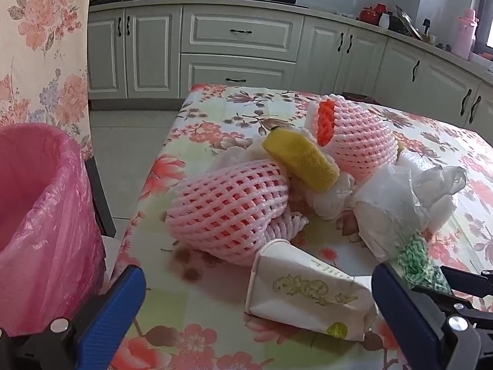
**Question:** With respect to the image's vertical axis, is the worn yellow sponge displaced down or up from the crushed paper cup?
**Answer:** up

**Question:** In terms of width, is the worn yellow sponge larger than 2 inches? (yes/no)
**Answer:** no

